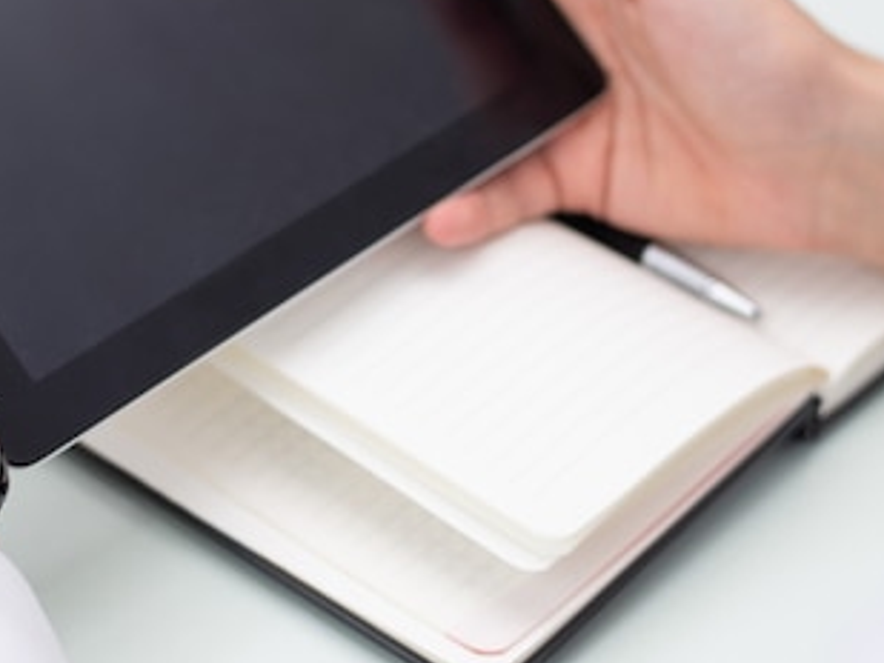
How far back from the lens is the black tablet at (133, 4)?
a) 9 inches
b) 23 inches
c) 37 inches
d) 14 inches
c
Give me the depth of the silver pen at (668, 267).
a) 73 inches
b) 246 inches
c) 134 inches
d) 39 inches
d
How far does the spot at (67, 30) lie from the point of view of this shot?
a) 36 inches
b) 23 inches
a
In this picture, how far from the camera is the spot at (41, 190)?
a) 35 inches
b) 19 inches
a
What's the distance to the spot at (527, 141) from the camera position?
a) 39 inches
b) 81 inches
a
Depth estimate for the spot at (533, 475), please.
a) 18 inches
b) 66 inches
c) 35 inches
c
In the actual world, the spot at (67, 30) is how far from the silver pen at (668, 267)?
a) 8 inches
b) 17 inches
a
